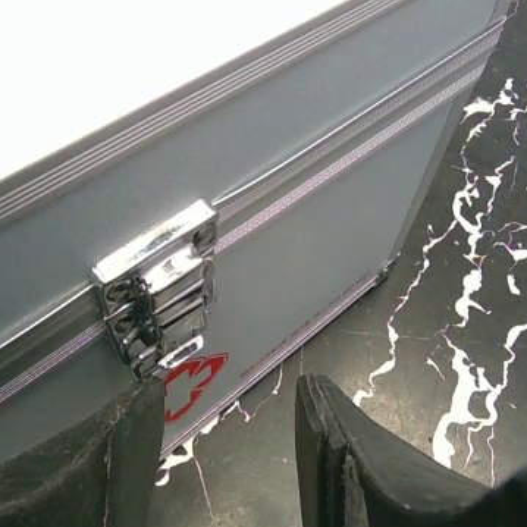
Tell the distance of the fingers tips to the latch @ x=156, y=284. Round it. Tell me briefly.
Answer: Looks like 0.04 meters.
